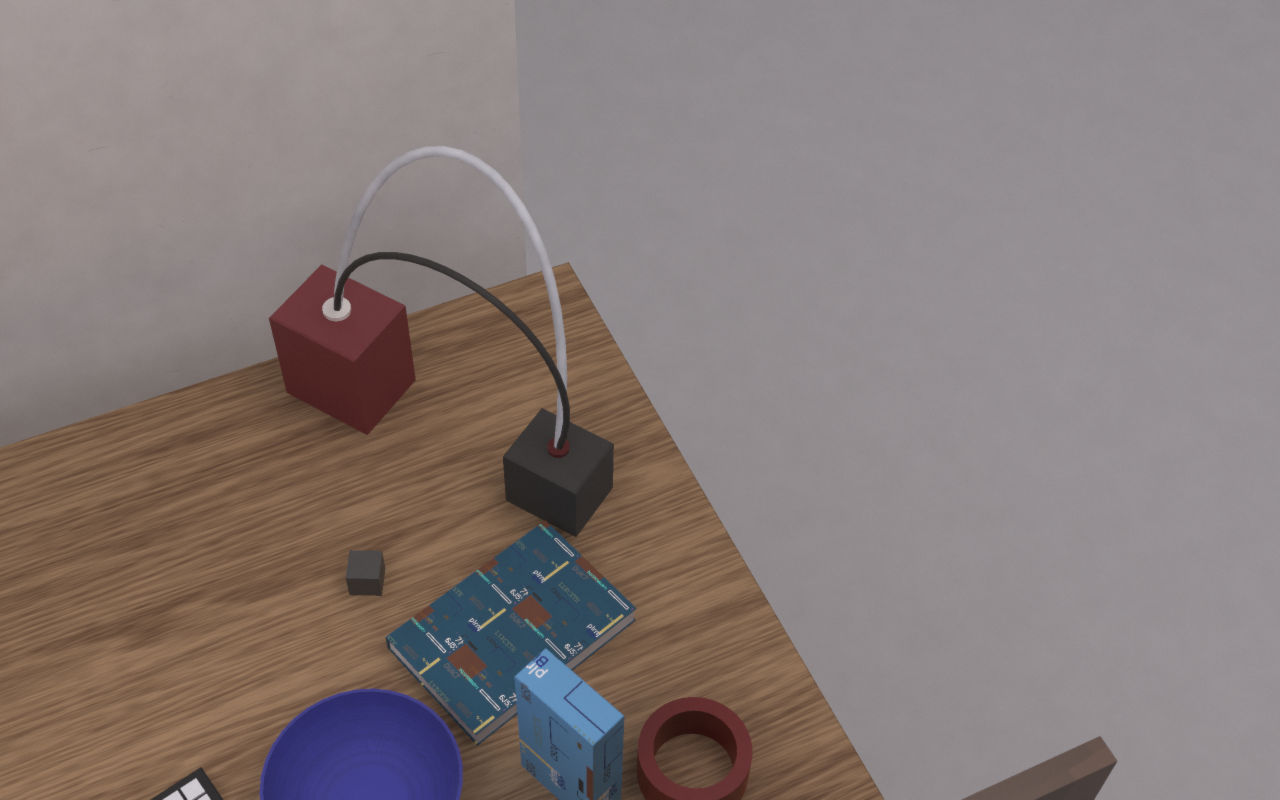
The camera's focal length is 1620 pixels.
Question: I'm wondering how far the book seen at (509, 628) is from the cube seen at (365, 573).
[A] 0.15 m
[B] 0.28 m
Answer: A

Question: In terms of depth, which comes first from the camera: the book seen at (509, 628) or point (1279, 219)?
[A] the book seen at (509, 628)
[B] point (1279, 219)
Answer: A

Question: Can you tell how far the box seen at (568, 732) is from the camera?
[A] 0.71 m
[B] 0.19 m
[C] 0.37 m
[D] 1.35 m
Answer: D

